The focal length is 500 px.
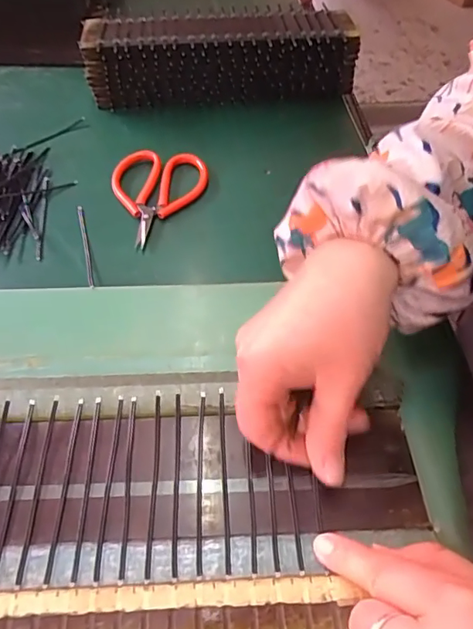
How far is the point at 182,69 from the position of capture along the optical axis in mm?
474

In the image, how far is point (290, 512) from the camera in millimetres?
262

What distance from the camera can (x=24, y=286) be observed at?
0.358 meters

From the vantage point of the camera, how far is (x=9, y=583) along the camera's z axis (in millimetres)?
242

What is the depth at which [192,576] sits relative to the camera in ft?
0.800

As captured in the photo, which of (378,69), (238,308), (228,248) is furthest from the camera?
(378,69)

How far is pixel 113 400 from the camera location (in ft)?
0.989

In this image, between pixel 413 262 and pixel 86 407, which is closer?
pixel 413 262

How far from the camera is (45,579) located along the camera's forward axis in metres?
0.242

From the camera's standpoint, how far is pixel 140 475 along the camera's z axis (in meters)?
0.274

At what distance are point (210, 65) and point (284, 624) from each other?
453mm

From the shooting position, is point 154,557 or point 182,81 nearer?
point 154,557

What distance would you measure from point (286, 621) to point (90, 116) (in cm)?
47.1

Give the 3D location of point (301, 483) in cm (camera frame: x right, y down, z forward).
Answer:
(3.4, 9.0, 27.0)

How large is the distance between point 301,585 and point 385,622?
5.1 cm

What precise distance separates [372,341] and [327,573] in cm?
11.1

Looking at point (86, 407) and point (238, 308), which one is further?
point (238, 308)

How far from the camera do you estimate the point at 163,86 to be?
0.487m

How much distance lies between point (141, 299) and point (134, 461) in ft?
0.381

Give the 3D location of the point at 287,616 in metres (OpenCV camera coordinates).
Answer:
(0.023, 0.135, 0.229)

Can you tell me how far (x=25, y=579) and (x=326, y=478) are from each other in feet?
0.497

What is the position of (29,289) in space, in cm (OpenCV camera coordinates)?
(-14.7, -1.8, 35.6)

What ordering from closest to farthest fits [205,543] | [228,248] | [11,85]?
[205,543] → [228,248] → [11,85]
